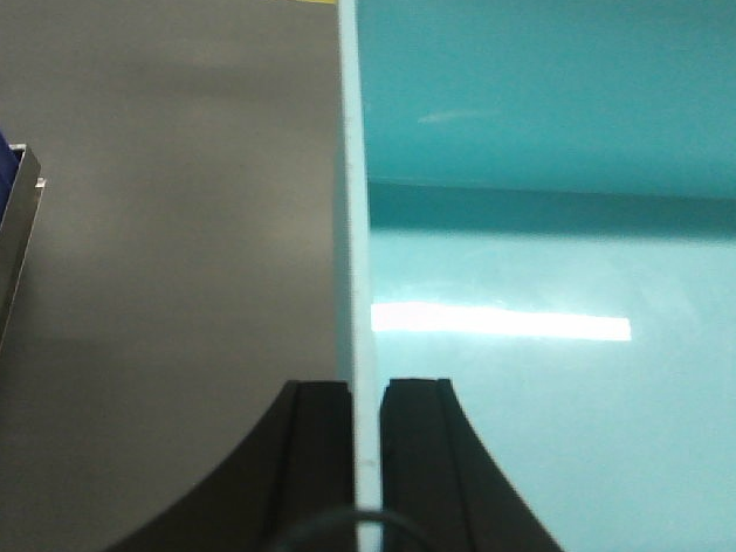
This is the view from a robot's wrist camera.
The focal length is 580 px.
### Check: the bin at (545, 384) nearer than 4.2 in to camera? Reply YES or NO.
NO

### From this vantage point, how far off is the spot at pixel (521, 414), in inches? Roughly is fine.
8

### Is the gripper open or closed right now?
It is slightly open, with a narrow gap between its two fingers.

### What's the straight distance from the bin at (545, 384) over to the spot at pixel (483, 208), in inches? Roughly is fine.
3

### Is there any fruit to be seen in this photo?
No, none is visible.

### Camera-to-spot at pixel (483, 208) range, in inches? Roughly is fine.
10

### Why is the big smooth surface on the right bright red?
It isn't red; it's blue-green.

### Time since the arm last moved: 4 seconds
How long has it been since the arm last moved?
It has been 4 seconds since the arm last moved.

